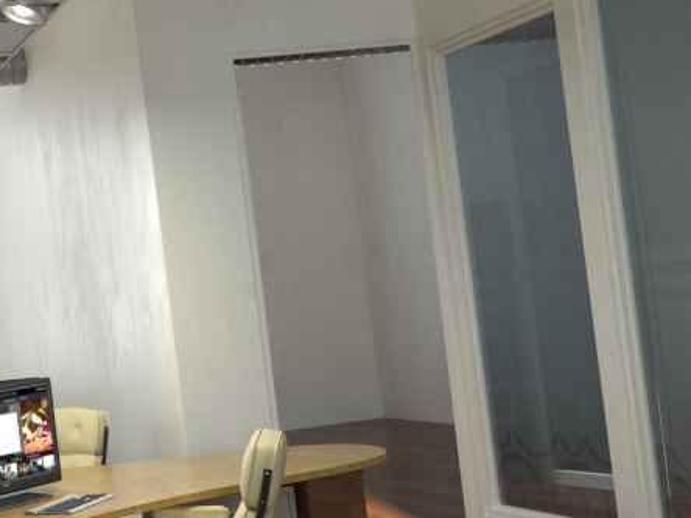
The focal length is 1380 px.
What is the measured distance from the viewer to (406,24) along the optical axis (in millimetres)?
8940

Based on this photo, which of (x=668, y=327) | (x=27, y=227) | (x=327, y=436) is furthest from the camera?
(x=327, y=436)

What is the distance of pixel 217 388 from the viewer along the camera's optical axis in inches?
325

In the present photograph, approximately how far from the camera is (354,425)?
15807 millimetres

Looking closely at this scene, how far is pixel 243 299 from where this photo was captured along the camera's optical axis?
27.4ft

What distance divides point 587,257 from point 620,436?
0.92 m

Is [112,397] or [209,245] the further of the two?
[112,397]

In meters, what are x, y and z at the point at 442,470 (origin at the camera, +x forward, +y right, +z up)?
(11.60, 0.74, -1.69)

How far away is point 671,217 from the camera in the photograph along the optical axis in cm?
721

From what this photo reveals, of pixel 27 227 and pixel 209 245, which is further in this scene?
pixel 27 227

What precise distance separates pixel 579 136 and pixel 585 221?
437 mm

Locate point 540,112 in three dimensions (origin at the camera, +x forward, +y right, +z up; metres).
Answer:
(8.05, 1.00, 0.79)

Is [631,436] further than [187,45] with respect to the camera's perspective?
No

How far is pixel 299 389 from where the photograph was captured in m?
16.0

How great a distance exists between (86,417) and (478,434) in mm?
2382

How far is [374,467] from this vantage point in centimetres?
1213

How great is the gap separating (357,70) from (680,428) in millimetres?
9393

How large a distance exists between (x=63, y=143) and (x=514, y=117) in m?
3.36

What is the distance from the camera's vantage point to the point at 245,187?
332 inches

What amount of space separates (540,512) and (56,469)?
10.1 ft

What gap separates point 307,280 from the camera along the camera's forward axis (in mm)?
16117

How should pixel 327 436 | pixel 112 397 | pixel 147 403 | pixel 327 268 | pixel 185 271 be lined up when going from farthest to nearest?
pixel 327 268 → pixel 327 436 → pixel 112 397 → pixel 147 403 → pixel 185 271

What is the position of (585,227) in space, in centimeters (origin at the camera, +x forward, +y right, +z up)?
(766, 117, 15)
